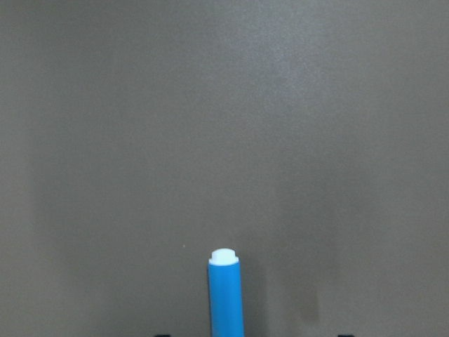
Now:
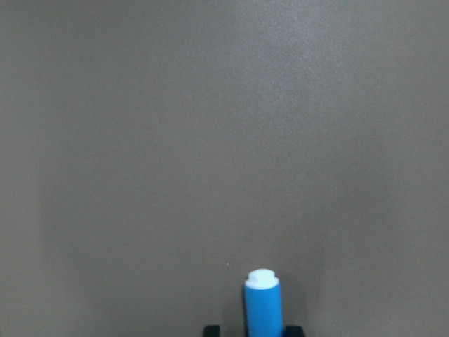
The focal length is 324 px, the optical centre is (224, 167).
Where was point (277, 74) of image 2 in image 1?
[226, 73]
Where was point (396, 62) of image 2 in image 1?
[331, 60]
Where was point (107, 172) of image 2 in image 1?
[75, 164]
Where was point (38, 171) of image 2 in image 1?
[14, 165]
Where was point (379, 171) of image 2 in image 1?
[318, 157]
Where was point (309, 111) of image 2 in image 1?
[255, 106]
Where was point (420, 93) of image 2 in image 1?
[353, 86]
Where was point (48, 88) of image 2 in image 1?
[21, 91]
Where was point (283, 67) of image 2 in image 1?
[231, 66]
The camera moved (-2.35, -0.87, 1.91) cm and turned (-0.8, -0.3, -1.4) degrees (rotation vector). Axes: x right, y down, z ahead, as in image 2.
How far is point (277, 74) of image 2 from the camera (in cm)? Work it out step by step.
Match in image 1: (226, 73)
Lens distortion: small
Corrected for the turn = (226, 73) rotated by (0.8, 0.3, 1.4) degrees = (230, 68)
Disparity in x = 230 − 277 = -47 px
Pixels from centre = 230 − 224 = 6 px
Depth = (focal length × move right − pixels from centre × move ahead) / disparity = (324 × (-2.35) − 6 × 1.91) / (-47) = (-761.4 − 11.46) / (-47) = -772.86 / (-47) = 16.4 cm
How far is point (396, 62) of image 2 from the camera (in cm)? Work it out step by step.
Match in image 1: (331, 60)
Lens distortion: small
Corrected for the turn = (331, 60) rotated by (0.8, 0.3, 1.4) degrees = (336, 57)
Disparity in x = 336 − 396 = -60 px
Pixels from centre = 336 − 224 = 112 px
Depth = (focal length × move right − pixels from centre × move ahead) / disparity = (324 × (-2.35) − 112 × 1.91) / (-60) = (-761.4 − 213.92) / (-60) = -975.32 / (-60) = 16.3 cm
